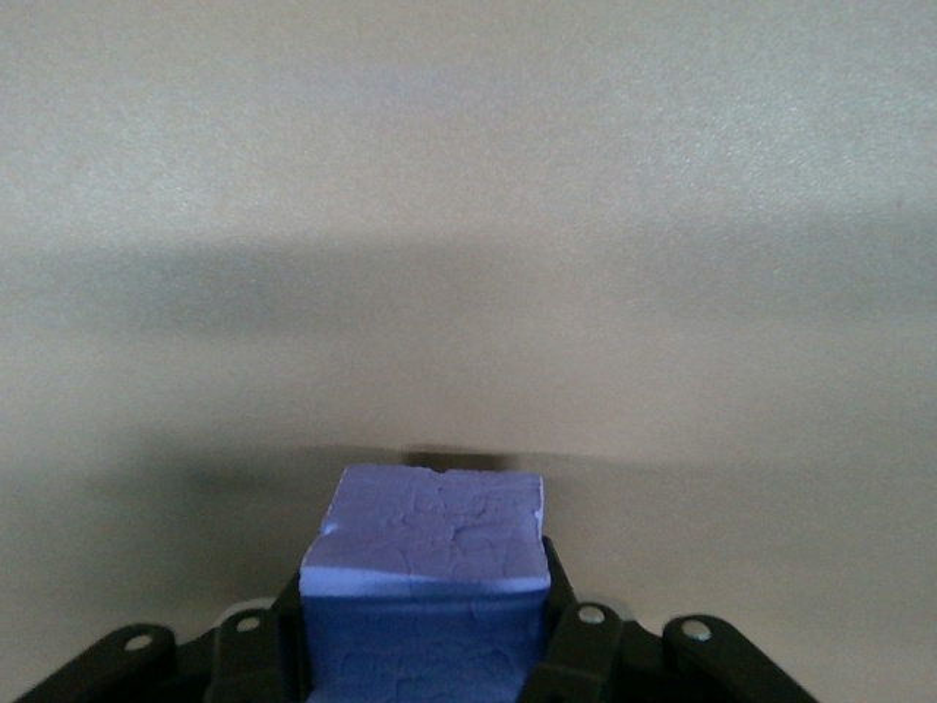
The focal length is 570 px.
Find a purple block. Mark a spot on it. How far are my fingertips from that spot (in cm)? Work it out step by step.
Where the fingertips would meet: at (434, 560), depth: about 16.4 cm
Purple block: at (425, 577), depth: about 11.9 cm
Ahead = object depth - fingertip depth = 11.9 - 16.4 = -4.5 cm
Right of the fingertips: about 0.1 cm
Down from the fingertips: about -1.3 cm
Total distance = sqrt(ahead^2 + right^2 + down^2) = sqrt((-4.5)^2 + 0.1^2 + (-1.3)^2) = 4.7 cm
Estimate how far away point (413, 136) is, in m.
0.17
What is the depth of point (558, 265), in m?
0.18
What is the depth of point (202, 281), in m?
0.19
